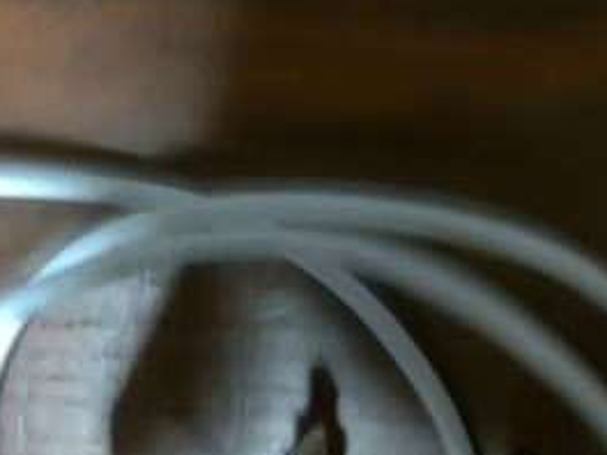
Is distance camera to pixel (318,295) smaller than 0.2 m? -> yes
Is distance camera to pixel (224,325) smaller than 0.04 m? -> no
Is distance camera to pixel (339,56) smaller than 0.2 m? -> yes
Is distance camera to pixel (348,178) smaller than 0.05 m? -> no
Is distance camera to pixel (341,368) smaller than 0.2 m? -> yes
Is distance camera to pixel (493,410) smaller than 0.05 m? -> no
